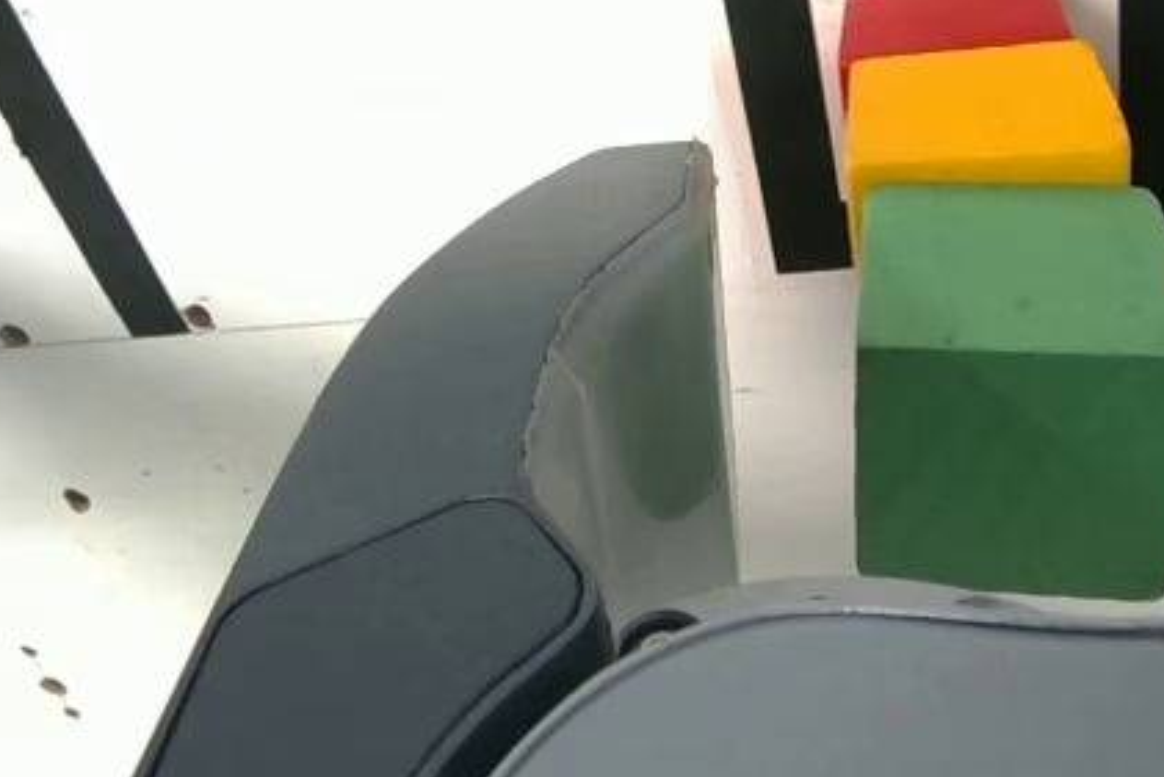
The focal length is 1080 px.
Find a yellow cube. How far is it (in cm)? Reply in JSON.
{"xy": [1024, 111], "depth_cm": 16.2}
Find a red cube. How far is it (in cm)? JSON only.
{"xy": [988, 9], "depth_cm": 20.0}
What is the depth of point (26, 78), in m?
0.267
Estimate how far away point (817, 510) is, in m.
0.303
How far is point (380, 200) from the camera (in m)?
0.270
